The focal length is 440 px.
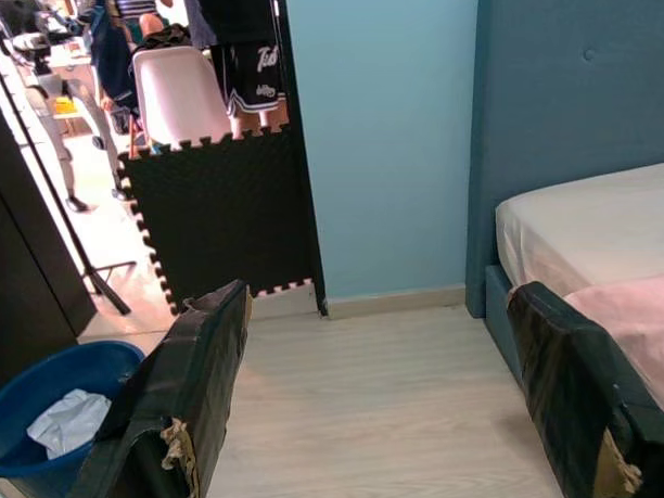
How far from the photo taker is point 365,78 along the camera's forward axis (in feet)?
3.128

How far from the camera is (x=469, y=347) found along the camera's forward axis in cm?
109.2

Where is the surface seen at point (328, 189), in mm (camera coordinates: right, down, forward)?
(-8, -143, 1071)

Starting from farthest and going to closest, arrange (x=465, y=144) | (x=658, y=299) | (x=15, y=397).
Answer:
(x=465, y=144), (x=15, y=397), (x=658, y=299)

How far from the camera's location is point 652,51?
2.839ft

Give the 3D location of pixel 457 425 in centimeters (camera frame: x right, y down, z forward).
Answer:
(25.8, 36.4, 90.7)

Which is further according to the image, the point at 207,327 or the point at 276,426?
the point at 276,426

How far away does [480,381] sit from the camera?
0.997 metres

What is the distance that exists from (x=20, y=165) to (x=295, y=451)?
0.972 meters

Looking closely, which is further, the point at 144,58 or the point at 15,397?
the point at 144,58

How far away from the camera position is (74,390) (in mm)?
901

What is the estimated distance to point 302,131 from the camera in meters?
1.010

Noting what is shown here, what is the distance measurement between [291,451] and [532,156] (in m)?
0.805

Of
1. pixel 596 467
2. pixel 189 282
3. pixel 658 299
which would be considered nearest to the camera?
pixel 596 467

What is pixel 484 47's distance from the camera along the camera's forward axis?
2.873 feet

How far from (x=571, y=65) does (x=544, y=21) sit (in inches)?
4.19

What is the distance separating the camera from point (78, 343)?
4.105ft

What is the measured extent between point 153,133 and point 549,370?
1631 millimetres

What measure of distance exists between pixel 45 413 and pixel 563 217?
42.16 inches

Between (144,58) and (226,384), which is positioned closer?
(226,384)

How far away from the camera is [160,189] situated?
1.110m

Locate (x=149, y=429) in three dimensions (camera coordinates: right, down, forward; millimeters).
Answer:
(-25, 25, 61)

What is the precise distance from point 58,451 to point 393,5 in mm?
1086
